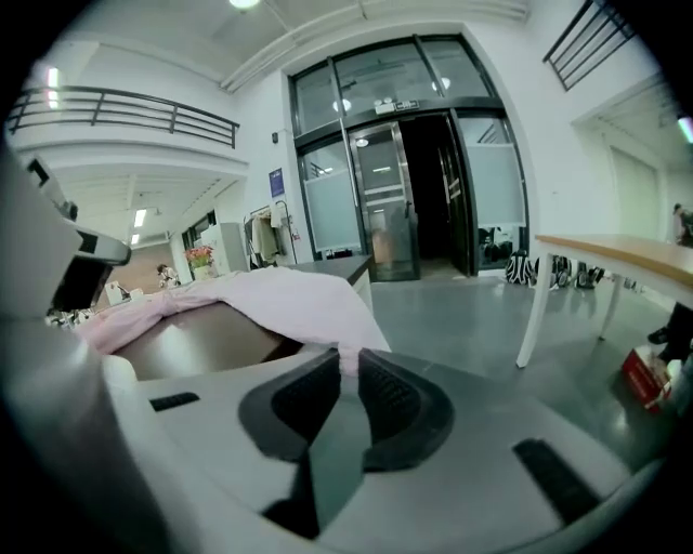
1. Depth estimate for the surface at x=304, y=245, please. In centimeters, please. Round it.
268 centimeters
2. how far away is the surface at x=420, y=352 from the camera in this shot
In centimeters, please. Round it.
108 centimeters
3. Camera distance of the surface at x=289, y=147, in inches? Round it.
90 inches
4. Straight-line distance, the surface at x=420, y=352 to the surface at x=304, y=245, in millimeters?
2291 millimeters
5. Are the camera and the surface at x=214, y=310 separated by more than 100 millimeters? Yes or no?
yes
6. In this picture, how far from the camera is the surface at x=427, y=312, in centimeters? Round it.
155 centimeters
